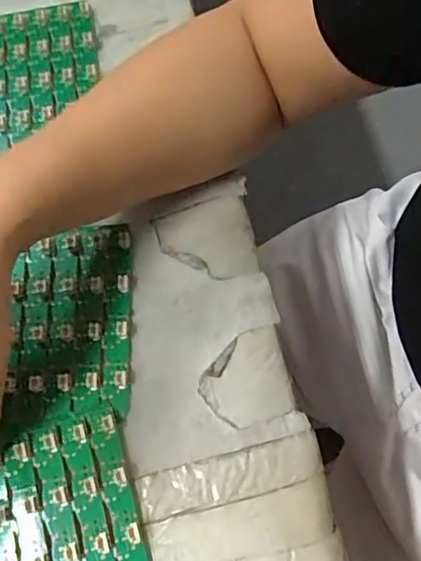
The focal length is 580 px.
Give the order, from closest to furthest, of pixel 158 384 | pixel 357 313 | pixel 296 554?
pixel 296 554
pixel 158 384
pixel 357 313

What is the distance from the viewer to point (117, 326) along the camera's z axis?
1.146 ft

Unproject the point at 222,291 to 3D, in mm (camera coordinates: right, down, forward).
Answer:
(8, 7, 362)

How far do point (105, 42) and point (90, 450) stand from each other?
0.29 m

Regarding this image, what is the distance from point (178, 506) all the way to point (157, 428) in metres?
0.04

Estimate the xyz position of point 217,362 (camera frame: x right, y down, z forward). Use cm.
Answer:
(0.5, 4.9, 34.3)

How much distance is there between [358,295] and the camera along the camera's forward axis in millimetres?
553

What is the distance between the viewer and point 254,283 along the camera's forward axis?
365 mm

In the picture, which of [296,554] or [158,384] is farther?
[158,384]

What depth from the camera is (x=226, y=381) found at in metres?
0.34

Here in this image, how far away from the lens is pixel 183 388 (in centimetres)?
34.1

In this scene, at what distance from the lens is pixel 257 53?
35.9cm

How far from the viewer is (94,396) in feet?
1.11

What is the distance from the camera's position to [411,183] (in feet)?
1.94

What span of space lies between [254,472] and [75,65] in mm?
311

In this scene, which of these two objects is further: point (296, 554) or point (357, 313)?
point (357, 313)

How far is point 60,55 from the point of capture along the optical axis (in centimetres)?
43.3

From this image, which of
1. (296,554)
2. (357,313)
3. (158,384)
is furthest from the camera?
(357,313)

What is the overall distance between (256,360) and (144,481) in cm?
9.4

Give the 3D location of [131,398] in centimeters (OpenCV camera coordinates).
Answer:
(-4.6, 7.0, 34.2)

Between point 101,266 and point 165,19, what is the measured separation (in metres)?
0.20

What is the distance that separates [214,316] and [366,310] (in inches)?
9.55

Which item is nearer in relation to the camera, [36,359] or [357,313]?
[36,359]
